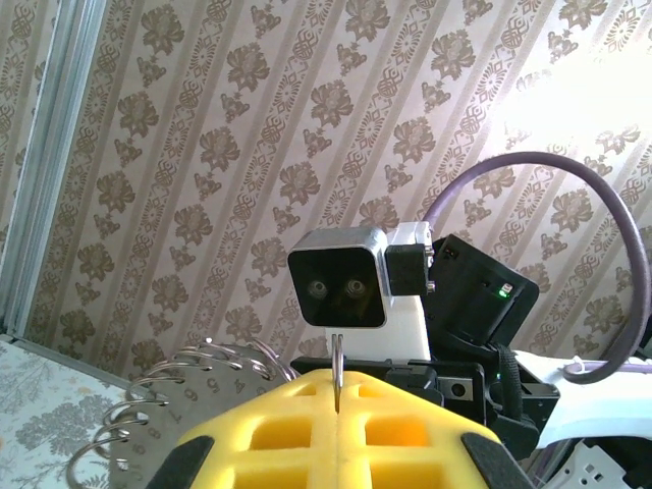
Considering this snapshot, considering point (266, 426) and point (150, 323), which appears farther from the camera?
point (150, 323)

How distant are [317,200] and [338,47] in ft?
0.771

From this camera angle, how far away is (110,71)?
622 millimetres

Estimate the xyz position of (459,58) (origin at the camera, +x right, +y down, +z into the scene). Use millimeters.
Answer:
(197, -282, 595)

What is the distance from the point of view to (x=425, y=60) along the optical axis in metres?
0.597

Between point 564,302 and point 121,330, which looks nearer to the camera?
point 564,302

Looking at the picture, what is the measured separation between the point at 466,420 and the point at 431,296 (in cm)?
18.3

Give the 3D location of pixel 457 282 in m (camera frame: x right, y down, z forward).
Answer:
(0.078, 0.023, 0.240)

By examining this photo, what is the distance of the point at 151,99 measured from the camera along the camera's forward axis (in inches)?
24.77

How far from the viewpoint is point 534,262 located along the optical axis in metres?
0.661

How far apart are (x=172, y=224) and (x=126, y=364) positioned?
0.956 feet

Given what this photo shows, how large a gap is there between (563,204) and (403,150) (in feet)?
0.901

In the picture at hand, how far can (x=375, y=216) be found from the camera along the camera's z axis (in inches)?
25.79

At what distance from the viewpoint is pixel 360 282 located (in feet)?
0.547

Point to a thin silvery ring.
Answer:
(336,370)

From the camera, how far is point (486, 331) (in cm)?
23.9

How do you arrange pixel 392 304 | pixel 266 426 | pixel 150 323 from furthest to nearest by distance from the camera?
pixel 150 323
pixel 392 304
pixel 266 426

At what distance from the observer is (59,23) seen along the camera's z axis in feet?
1.898
